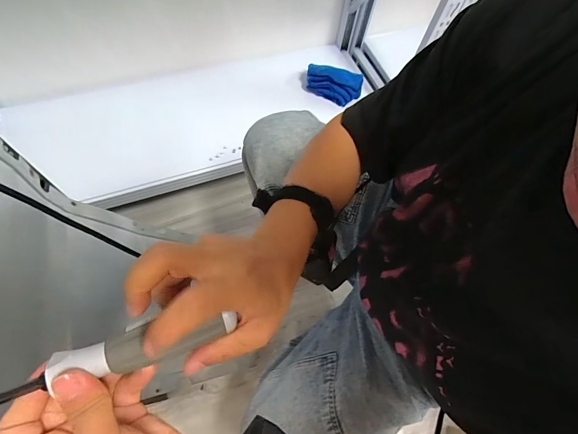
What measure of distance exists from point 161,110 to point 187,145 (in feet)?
0.513

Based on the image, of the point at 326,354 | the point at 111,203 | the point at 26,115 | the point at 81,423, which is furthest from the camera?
the point at 26,115

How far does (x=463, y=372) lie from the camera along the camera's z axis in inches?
10.29

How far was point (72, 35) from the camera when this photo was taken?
0.831 meters

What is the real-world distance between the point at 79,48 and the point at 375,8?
0.888 metres

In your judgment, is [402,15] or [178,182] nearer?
[178,182]

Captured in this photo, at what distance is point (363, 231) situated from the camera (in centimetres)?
55.8

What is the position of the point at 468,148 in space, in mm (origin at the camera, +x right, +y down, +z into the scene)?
(146, -56, 256)

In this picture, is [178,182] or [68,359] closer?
[68,359]

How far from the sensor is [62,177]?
1.103m

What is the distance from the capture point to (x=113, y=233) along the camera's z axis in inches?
21.59

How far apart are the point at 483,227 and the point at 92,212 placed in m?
0.547

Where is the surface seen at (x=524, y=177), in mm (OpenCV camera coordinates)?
(169, -29, 227)

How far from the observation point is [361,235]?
1.836ft

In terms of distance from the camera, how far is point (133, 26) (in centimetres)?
84.9

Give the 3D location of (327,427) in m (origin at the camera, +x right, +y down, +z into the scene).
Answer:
(0.057, 0.315, 0.473)

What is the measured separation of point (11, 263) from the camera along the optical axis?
393 mm

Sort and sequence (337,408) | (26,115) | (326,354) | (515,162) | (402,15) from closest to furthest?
(515,162)
(337,408)
(326,354)
(26,115)
(402,15)

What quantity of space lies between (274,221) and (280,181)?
0.269 metres

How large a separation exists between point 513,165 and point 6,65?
1.150 metres

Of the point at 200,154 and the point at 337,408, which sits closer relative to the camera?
the point at 337,408

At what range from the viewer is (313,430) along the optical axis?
48.3cm

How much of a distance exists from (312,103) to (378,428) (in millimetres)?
978
